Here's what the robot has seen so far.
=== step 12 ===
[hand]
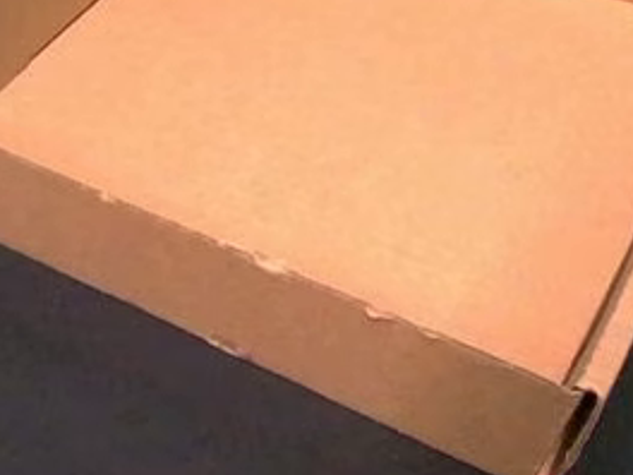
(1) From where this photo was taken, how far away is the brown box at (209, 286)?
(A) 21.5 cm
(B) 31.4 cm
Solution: (A)
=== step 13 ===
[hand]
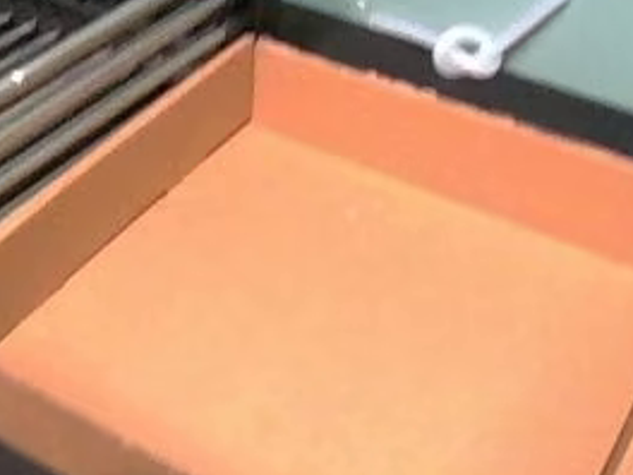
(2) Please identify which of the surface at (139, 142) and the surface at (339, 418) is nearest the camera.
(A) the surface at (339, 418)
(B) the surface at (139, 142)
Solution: (A)
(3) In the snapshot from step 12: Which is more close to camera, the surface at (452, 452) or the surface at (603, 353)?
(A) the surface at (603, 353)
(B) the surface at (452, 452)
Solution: (A)
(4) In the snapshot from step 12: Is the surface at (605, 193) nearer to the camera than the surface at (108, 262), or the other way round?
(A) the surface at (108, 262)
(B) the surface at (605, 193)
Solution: (A)
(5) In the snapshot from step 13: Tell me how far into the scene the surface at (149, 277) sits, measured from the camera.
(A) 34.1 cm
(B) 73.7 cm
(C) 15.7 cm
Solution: (A)
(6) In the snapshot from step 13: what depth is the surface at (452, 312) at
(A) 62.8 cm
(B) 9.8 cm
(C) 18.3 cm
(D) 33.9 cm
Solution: (D)
